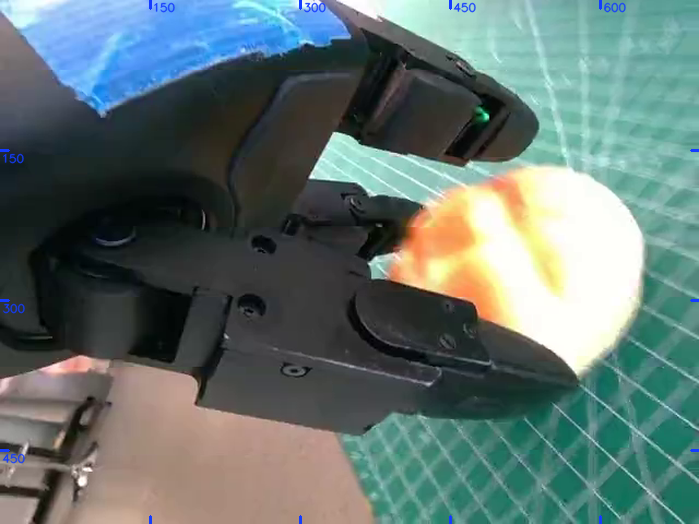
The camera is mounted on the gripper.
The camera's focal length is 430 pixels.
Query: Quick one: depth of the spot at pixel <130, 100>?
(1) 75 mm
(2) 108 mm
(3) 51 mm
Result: 3
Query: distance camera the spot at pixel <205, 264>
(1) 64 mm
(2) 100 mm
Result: 1
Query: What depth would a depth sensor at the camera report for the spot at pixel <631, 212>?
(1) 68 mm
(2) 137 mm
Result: 2
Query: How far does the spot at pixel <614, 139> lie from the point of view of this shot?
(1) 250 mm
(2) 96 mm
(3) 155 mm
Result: 3
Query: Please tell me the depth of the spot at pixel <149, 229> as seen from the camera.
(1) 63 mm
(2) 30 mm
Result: 1
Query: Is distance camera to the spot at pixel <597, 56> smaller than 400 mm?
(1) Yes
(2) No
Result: 1
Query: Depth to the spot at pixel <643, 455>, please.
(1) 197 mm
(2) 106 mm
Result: 2
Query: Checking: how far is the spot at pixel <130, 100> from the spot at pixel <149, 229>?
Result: 19 mm
